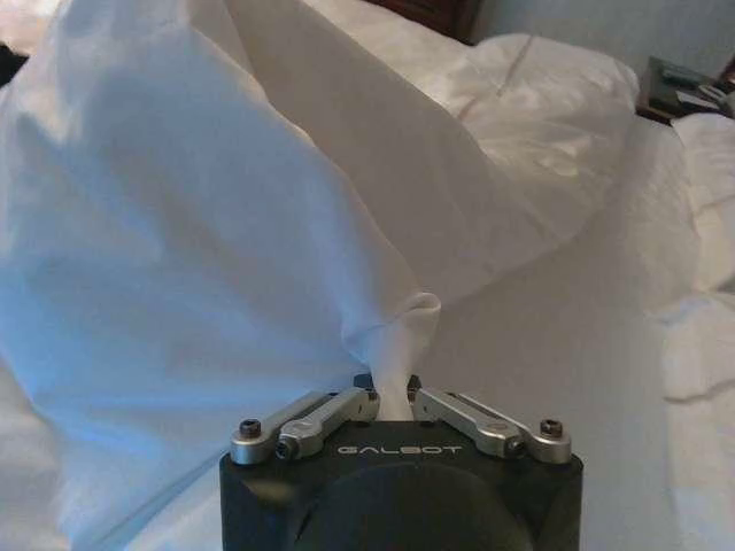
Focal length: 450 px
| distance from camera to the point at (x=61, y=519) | 37.6 centimetres. |
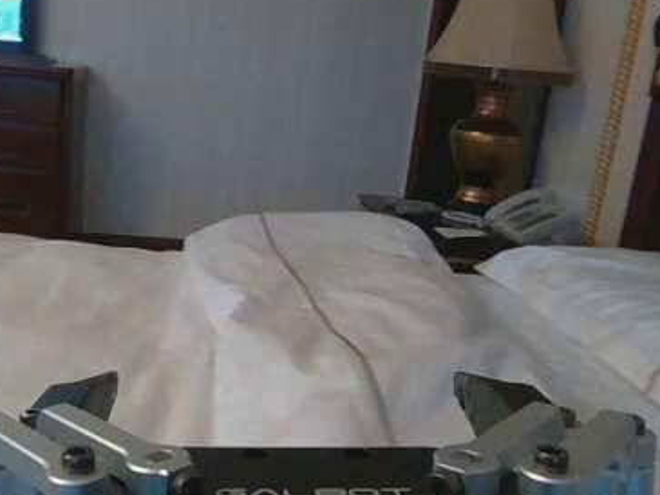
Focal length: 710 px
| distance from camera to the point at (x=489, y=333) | 91.3 centimetres. |
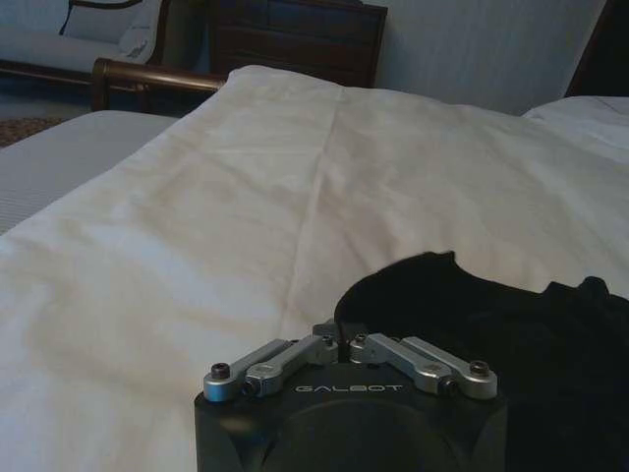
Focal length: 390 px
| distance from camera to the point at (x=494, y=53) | 295.3 centimetres. |
